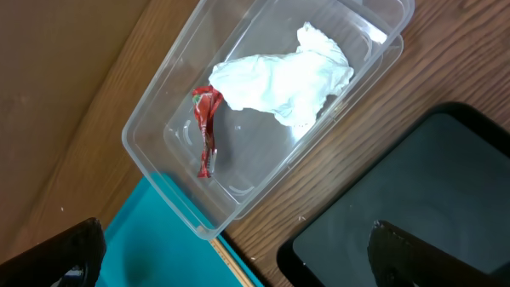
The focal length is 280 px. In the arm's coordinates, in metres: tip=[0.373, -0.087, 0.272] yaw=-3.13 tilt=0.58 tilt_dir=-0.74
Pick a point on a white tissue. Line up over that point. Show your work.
White tissue: at (280, 85)
Going straight down, the gripper lands at: (331, 151)
Gap right in the picture ≈ -0.057 m
Gap up in the picture ≈ 0.082 m
Picture right, in the arm's axes = (cos(yaw), sin(yaw)) = (cos(-3.13), sin(-3.13)) = (-1.000, -0.012)
Picture up, in the arm's axes = (-sin(yaw), cos(yaw)) = (0.012, -1.000)
Move = gap right × picture right + gap up × picture up = -0.057 × (-1.000, -0.012) + 0.082 × (0.012, -1.000) = (0.058, -0.081) m
Target = tip + move = (0.373, -0.087) + (0.058, -0.081) = (0.431, -0.168) m
Distance to move = √(0.058² + (-0.081)²) = 0.100 m
Lined up already (within 0.02 m)? 0.100 ≥ 0.02, so no
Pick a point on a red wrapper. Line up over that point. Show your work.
Red wrapper: at (206, 95)
Going straight down, the gripper lands at: (331, 151)
Gap right in the picture ≈ -0.169 m
Gap up in the picture ≈ 0.074 m
Picture right, in the arm's axes = (cos(yaw), sin(yaw)) = (cos(-3.13), sin(-3.13)) = (-1.000, -0.012)
Picture up, in the arm's axes = (-sin(yaw), cos(yaw)) = (0.012, -1.000)
Move = gap right × picture right + gap up × picture up = -0.169 × (-1.000, -0.012) + 0.074 × (0.012, -1.000) = (0.170, -0.072) m
Target = tip + move = (0.373, -0.087) + (0.170, -0.072) = (0.543, -0.159) m
Distance to move = √(0.170² + (-0.072)²) = 0.185 m
Lined up already (within 0.02 m)? 0.185 ≥ 0.02, so no
